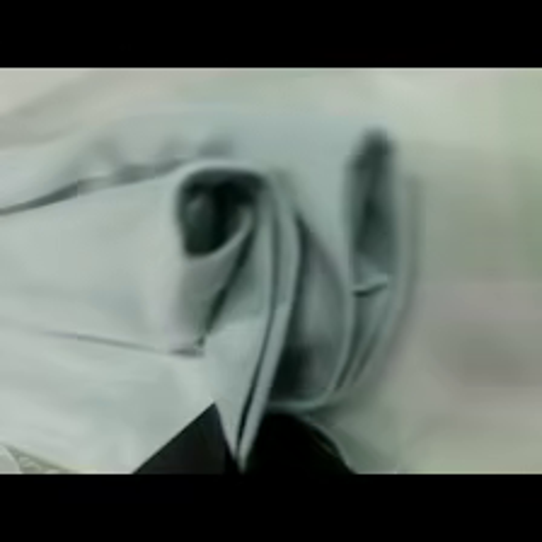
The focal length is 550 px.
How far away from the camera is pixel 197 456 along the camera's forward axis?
14.0cm
